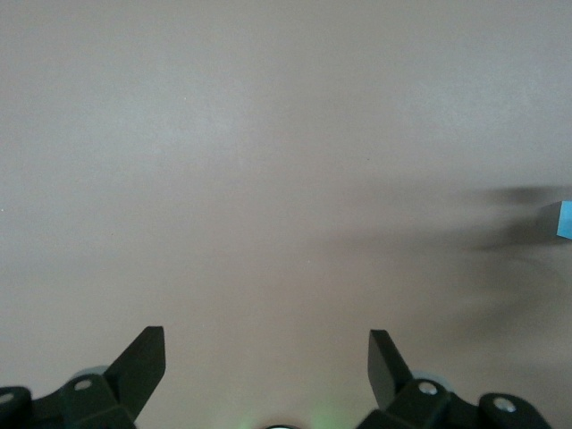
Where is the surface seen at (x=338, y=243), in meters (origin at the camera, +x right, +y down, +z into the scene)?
(0.087, 0.044, 0.607)

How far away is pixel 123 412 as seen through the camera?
94 mm

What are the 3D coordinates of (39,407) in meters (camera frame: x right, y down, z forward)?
(-0.075, 0.057, 0.104)

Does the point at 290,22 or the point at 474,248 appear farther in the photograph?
the point at 474,248

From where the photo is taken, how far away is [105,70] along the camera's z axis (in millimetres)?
559

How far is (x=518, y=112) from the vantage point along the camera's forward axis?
22.21 inches

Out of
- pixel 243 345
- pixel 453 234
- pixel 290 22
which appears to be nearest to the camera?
pixel 290 22

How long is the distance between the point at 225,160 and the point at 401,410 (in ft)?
1.73

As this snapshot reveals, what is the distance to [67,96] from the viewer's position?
56.7 cm

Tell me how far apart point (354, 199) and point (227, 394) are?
0.44 m

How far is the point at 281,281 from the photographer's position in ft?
2.04

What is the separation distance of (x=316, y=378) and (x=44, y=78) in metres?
0.70

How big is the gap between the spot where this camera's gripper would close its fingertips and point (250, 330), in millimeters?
499

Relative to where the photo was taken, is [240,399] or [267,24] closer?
[267,24]

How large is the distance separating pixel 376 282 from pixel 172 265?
365mm

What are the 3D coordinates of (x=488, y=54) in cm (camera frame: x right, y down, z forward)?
(31.9, -26.3, 54.9)

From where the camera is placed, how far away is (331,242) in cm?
60.7

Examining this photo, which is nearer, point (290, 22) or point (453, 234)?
point (290, 22)

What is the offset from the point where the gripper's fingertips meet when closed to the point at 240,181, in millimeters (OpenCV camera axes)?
(-71, -124, 425)

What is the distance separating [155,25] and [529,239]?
0.72 meters

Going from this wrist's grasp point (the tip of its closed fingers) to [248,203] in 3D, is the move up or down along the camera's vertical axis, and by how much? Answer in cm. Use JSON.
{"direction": "up", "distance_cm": 8.8}

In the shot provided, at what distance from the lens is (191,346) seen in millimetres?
645

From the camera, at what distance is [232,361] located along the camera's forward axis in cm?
65.0

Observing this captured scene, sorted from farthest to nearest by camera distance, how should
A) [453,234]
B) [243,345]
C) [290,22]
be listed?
[243,345], [453,234], [290,22]

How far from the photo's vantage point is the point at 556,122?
0.57 metres

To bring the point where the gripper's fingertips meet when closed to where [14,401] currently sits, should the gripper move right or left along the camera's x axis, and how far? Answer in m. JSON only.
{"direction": "left", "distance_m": 0.068}

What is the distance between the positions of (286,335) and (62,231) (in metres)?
0.44
